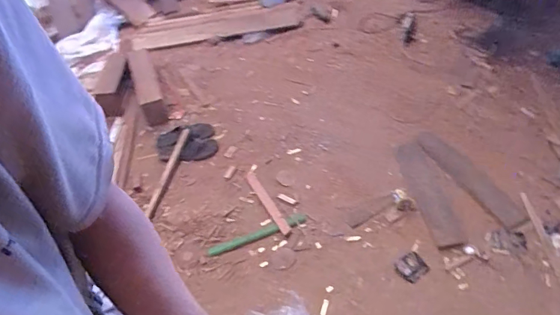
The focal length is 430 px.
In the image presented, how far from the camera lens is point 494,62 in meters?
2.407

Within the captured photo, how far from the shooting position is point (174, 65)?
2.681 meters

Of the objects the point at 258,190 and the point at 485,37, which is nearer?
the point at 258,190

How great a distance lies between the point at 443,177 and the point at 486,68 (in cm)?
86.8

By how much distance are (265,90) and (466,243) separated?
4.392 feet

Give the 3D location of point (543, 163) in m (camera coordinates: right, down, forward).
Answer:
(1.146, 0.025, 1.871)

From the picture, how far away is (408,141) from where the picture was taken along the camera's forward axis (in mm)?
2025

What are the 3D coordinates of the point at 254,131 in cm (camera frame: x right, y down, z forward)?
(-12.8, -13.1, 215.4)

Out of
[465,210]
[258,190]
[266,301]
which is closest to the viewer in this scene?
[266,301]

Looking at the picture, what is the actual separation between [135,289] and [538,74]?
249.5 cm

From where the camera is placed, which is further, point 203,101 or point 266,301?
point 203,101

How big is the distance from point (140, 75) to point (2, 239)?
2.327 metres

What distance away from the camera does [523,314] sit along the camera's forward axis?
4.707ft

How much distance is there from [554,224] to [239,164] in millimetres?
1296

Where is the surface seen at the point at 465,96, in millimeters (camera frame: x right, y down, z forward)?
(955, -314, 2216)

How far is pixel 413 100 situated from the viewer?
222.3 cm

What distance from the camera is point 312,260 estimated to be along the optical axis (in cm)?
162.4

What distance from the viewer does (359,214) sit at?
173.8cm

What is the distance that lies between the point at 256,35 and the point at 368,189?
1.389 metres

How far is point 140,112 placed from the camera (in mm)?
2248

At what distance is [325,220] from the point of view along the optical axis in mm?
1733

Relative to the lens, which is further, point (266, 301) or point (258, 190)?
point (258, 190)

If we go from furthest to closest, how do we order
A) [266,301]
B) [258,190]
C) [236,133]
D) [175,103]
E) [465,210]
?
[175,103], [236,133], [258,190], [465,210], [266,301]
